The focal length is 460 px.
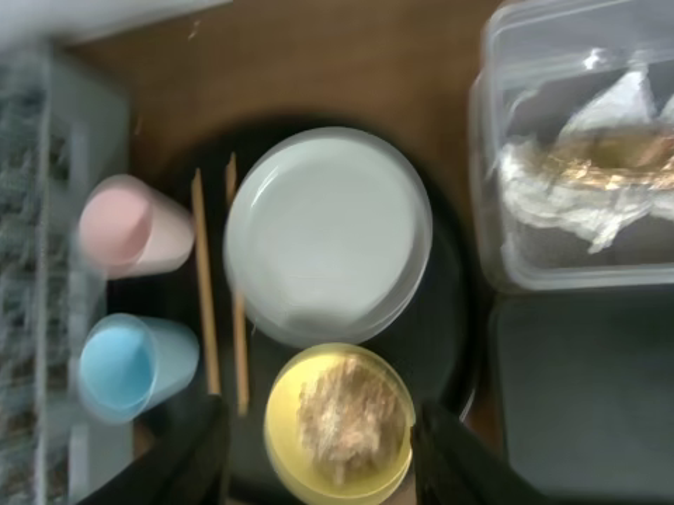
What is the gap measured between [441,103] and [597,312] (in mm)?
216

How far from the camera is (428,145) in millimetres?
409

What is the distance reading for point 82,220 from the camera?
39.2 centimetres

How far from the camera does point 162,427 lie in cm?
44.3

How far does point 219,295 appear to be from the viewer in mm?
441

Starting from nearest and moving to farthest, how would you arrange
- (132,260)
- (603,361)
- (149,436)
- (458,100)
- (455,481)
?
1. (455,481)
2. (603,361)
3. (132,260)
4. (458,100)
5. (149,436)

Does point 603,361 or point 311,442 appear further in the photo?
point 311,442

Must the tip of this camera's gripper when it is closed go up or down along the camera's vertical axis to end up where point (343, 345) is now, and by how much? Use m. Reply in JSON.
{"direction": "down", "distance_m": 0.045}

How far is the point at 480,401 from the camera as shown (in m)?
0.37

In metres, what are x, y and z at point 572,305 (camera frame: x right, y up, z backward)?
(0.182, -0.041, -0.360)

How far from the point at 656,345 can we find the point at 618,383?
0.04m

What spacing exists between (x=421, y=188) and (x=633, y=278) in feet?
0.55

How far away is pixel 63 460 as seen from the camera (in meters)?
0.39

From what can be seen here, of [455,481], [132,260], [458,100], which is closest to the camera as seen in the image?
[455,481]

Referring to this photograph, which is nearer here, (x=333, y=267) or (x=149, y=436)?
(x=333, y=267)

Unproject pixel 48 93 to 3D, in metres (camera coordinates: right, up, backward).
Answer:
(-0.267, 0.148, -0.408)

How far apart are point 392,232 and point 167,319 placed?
0.24 m

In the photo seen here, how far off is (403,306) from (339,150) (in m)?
0.15

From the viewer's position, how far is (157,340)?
387 mm

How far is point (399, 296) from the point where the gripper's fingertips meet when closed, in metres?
0.30

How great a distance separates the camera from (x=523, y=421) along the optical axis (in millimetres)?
362

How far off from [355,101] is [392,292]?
18.3cm

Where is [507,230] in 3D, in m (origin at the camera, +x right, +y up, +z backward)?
(0.135, 0.017, -0.366)

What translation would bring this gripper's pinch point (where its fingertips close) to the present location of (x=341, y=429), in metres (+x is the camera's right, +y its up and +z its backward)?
(0.008, -0.115, -0.290)

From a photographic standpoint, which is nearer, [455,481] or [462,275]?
[455,481]

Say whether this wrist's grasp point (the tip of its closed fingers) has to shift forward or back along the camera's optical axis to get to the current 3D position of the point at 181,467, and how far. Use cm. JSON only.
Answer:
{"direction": "back", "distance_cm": 3.0}

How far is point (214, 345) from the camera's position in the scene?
437mm
